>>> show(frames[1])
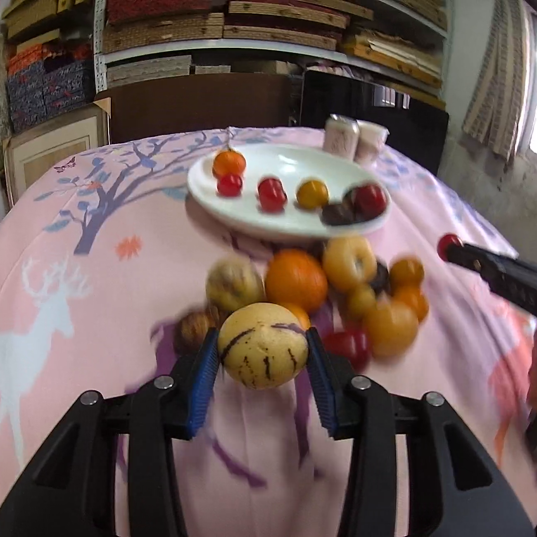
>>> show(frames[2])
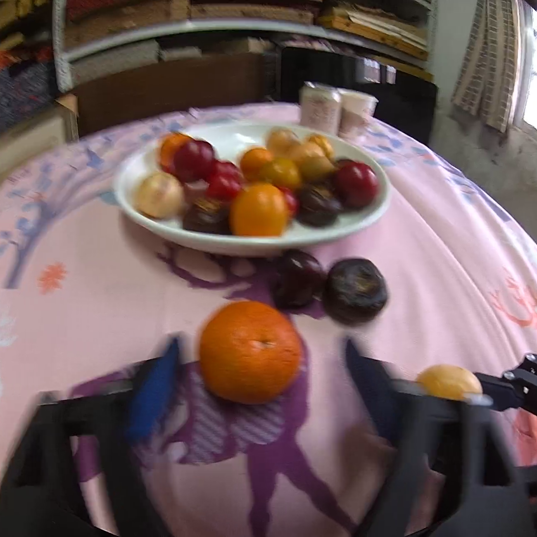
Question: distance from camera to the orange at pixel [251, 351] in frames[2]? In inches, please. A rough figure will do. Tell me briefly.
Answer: Estimated at 4 inches.

